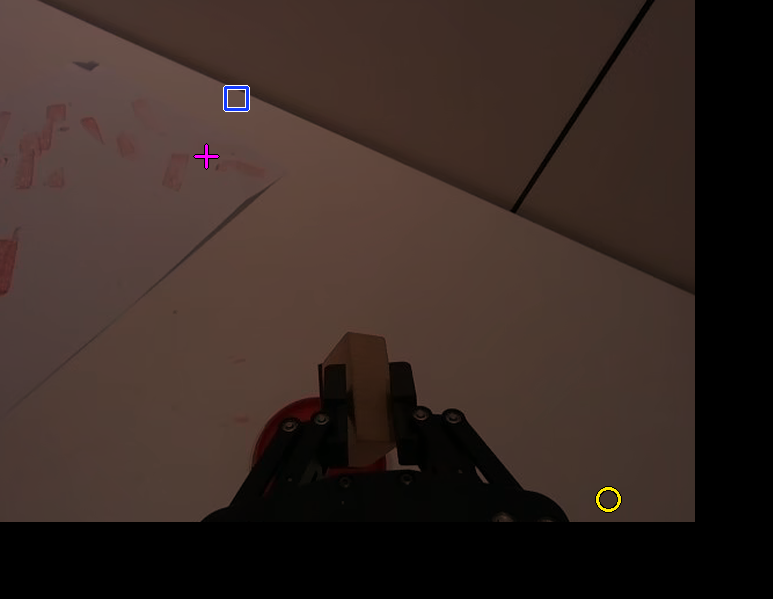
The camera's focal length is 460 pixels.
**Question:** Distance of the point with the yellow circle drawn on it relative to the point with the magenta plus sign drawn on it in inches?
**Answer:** 13.6 inches

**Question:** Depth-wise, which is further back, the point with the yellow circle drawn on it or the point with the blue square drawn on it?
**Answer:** the point with the blue square drawn on it

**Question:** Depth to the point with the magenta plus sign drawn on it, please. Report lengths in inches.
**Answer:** 13.3 inches

